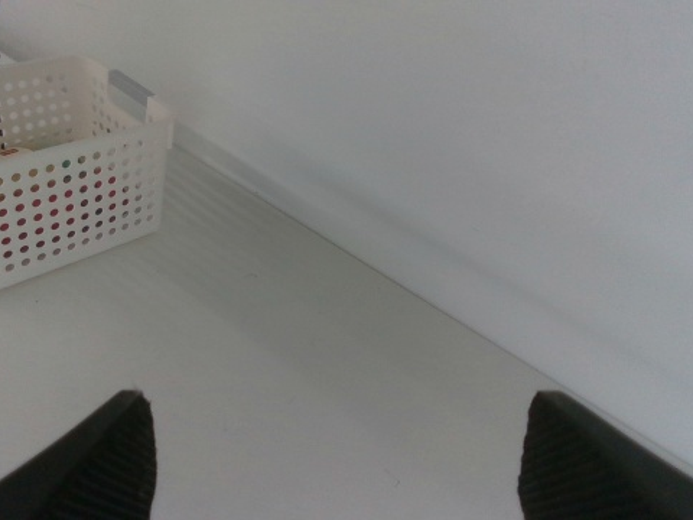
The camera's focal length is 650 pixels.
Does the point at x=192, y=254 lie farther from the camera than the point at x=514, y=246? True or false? true
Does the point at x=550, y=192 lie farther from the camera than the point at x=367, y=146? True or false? false
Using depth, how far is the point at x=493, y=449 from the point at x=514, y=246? 18.5 cm
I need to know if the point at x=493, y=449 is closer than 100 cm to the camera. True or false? true
